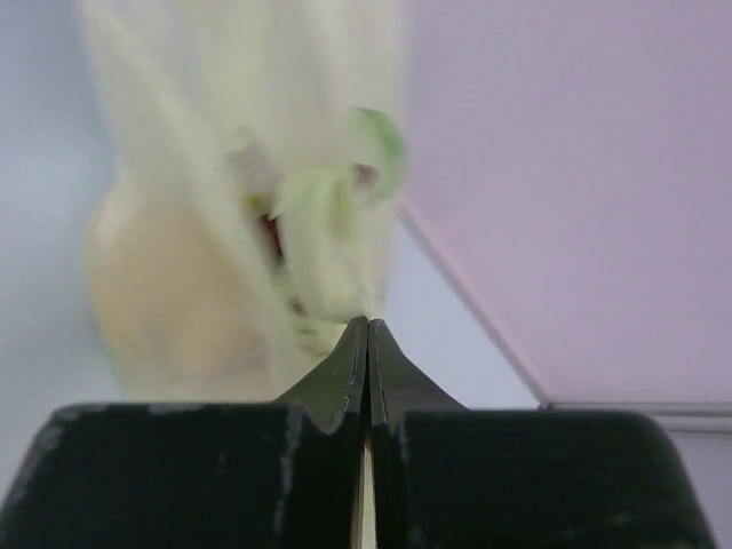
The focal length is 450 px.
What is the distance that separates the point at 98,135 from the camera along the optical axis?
34.1 centimetres

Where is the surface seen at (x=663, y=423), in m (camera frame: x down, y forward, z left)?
(0.192, 0.549, -0.372)

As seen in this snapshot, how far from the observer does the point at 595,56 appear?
0.34 meters

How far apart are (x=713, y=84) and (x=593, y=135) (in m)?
0.08

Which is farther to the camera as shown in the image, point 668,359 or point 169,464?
point 668,359

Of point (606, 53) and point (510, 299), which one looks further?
point (510, 299)

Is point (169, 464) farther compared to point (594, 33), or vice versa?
point (594, 33)

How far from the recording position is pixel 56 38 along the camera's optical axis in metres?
0.34

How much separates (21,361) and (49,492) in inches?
12.03

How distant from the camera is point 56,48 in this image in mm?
337

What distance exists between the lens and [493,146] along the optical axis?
421 millimetres

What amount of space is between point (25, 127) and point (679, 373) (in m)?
0.66

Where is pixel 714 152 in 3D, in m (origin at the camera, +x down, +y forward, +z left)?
(-0.091, 0.344, -0.271)

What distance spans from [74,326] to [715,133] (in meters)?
0.48

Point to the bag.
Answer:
(310, 263)

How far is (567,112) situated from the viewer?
37.2 cm

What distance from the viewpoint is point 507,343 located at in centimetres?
59.6

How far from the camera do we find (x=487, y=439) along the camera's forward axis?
38 millimetres
